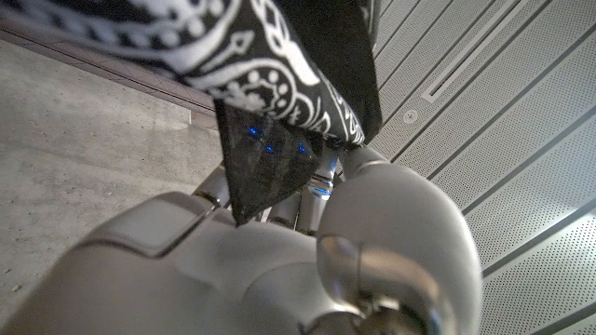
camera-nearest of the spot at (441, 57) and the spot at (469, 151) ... the spot at (469, 151)
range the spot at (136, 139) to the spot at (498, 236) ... 1314 mm
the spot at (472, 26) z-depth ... 1025 mm
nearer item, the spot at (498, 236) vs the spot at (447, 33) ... the spot at (498, 236)
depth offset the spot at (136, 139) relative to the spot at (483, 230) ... -277 mm
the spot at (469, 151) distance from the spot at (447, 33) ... 608 mm
